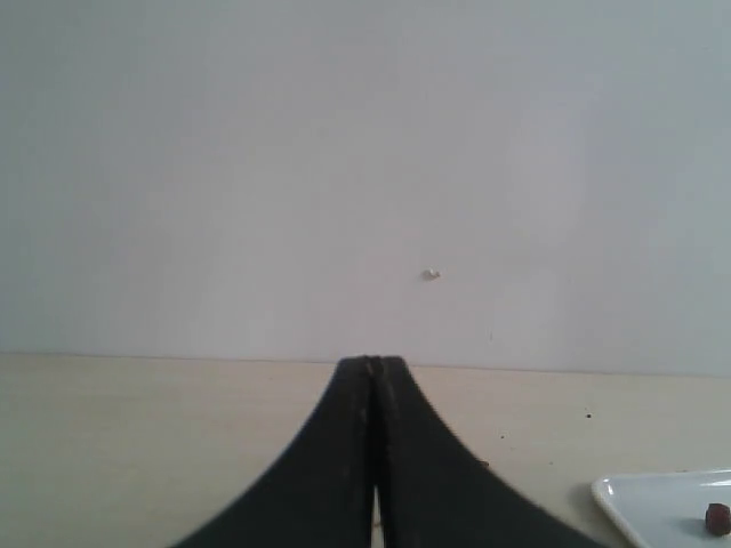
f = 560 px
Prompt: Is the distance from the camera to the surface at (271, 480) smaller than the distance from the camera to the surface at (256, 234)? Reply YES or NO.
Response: YES.

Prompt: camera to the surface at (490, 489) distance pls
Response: 2.7 in.

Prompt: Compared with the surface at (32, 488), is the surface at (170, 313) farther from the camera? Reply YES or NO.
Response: YES.

